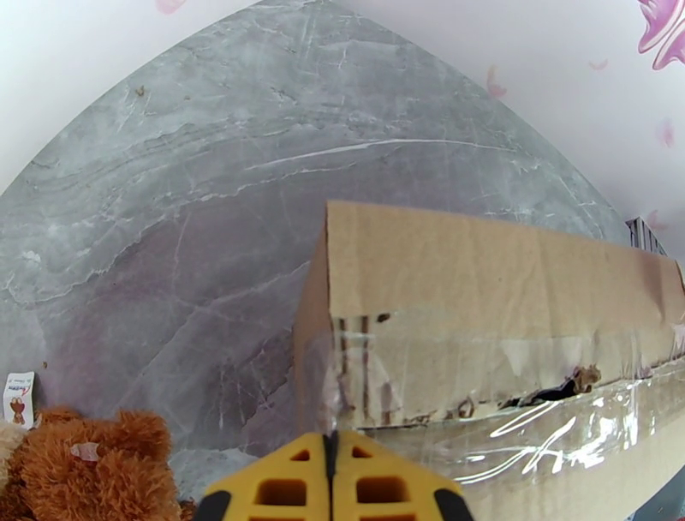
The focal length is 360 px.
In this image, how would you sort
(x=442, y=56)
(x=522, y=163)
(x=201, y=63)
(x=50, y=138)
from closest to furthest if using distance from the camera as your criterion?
1. (x=50, y=138)
2. (x=201, y=63)
3. (x=522, y=163)
4. (x=442, y=56)

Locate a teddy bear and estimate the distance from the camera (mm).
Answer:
(86,463), 119 mm

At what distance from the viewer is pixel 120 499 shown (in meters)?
0.103

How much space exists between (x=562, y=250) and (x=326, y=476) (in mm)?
119

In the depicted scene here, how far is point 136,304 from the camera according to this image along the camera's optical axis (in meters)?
0.232

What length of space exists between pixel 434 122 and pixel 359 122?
0.098m

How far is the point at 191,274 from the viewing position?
0.823 ft

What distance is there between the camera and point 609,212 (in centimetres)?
44.0

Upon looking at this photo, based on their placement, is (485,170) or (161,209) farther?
(485,170)

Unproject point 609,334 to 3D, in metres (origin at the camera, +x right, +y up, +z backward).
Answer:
(0.113, -0.027, -0.111)

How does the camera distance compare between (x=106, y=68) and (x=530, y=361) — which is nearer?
(x=530, y=361)

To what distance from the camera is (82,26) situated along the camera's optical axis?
200mm

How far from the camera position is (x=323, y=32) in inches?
15.92

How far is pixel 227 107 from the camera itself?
1.039 ft

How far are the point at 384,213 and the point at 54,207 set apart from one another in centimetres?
29.2

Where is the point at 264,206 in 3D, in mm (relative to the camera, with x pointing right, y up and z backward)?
(-57, 50, -286)

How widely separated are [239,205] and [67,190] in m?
0.166

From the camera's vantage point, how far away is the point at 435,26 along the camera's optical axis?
1.515ft
